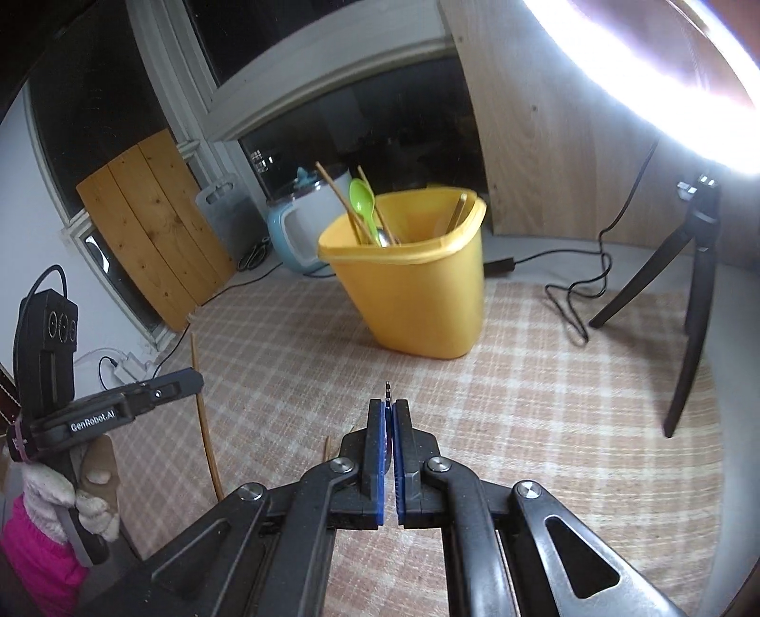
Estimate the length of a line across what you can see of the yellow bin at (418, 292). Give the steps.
True size: about 17.0 cm
Edges: (399, 350), (402, 191)
Size in the image = sqrt((402 - 399)^2 + (350 - 191)^2) = 159 px
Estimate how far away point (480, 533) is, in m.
0.051
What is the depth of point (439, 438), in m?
0.239
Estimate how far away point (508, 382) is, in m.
0.254
